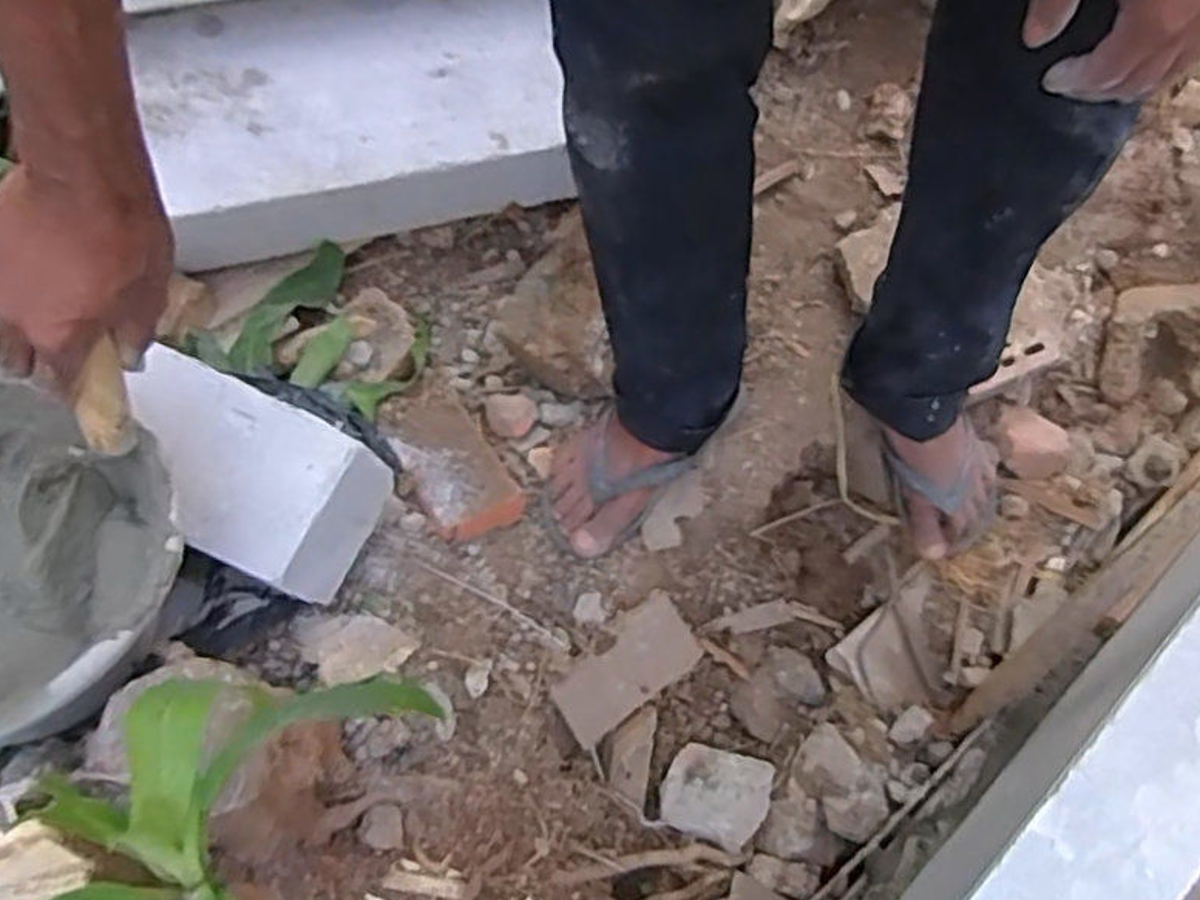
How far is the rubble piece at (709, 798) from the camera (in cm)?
85.5
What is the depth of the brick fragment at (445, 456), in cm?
84.3
